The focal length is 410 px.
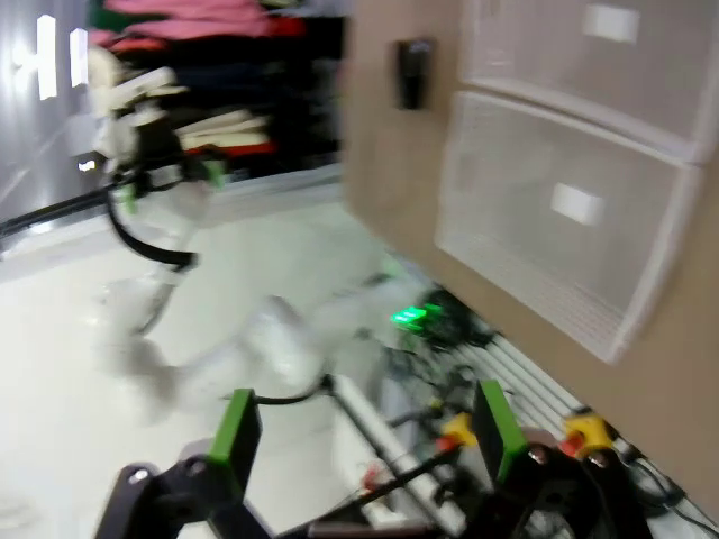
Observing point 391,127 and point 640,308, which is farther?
point 391,127

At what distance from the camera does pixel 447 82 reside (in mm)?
553

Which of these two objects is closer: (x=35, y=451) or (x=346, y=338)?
(x=346, y=338)

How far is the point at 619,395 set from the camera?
1.370 feet

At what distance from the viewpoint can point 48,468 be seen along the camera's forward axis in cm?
176.4

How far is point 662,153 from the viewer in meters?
0.257

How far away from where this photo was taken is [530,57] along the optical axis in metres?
0.411

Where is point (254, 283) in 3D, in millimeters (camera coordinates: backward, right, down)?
(-1988, -534, 44)

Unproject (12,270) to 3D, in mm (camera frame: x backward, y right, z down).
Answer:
(-1376, -1597, -21)

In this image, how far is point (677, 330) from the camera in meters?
0.336

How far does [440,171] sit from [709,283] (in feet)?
1.406

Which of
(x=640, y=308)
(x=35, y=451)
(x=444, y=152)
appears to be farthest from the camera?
(x=35, y=451)

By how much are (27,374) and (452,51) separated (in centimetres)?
221.9

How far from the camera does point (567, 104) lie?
33.3cm

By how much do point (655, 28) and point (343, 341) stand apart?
81.7cm

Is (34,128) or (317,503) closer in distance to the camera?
(317,503)

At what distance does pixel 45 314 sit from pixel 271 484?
1698 mm

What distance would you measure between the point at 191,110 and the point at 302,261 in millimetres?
928

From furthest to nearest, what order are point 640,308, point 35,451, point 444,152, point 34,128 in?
point 34,128 > point 35,451 > point 444,152 > point 640,308

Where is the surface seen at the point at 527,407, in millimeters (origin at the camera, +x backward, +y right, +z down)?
(-743, 333, 265)

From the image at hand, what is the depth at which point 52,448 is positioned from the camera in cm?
173.3

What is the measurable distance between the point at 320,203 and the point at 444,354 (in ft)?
4.053

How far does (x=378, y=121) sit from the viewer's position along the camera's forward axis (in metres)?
0.735
